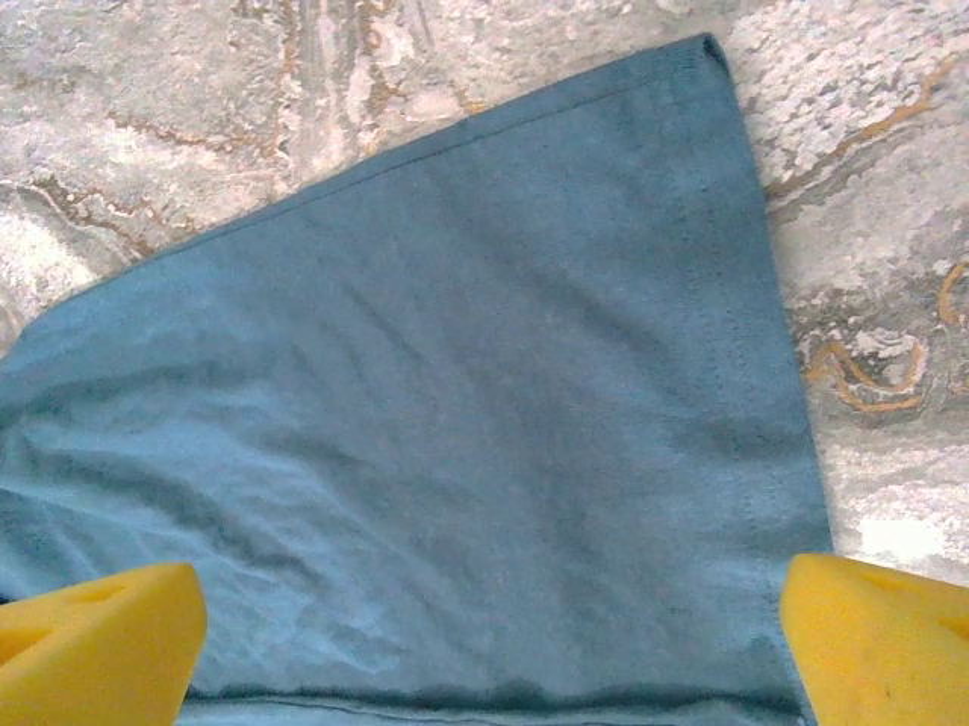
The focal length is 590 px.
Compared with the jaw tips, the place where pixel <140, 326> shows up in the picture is higher.
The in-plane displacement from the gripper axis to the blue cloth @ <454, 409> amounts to 11 mm to the left and 21 mm down.
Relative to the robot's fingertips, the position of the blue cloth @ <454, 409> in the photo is higher.
